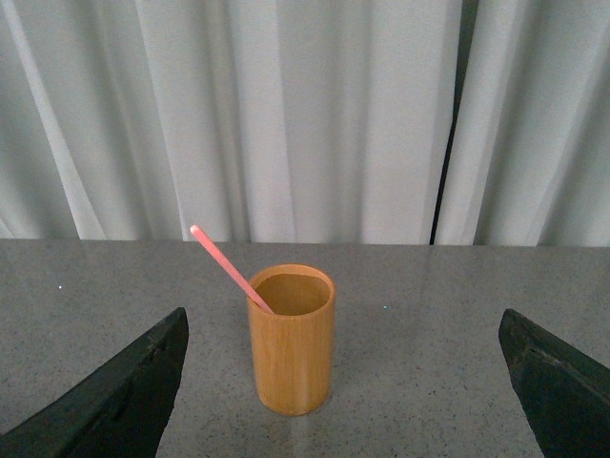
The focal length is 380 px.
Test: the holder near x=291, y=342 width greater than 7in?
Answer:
No
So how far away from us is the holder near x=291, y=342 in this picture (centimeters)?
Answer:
About 32.1cm
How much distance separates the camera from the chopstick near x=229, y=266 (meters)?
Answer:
About 0.301m
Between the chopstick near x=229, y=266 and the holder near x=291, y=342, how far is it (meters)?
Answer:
About 0.084m
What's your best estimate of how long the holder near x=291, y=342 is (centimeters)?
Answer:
About 14.8cm
